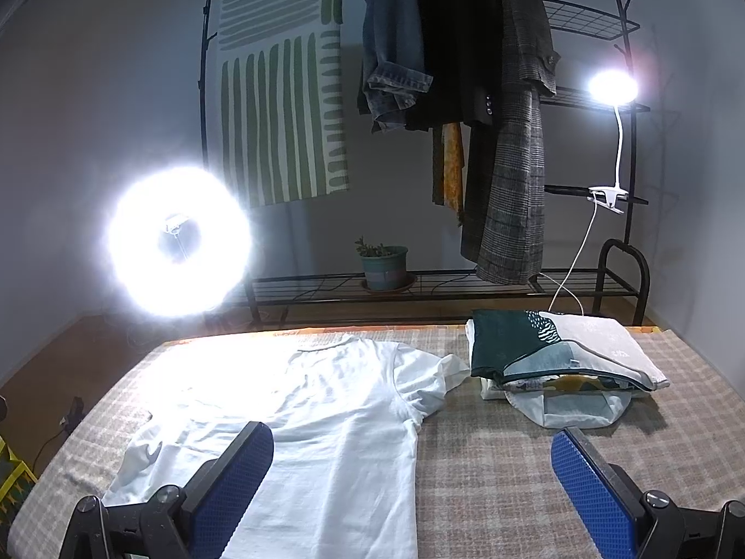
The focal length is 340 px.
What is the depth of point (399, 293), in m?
0.998
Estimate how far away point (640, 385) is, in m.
0.357
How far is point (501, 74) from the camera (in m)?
0.592
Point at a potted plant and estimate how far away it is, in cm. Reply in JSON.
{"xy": [384, 263], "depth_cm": 97.7}
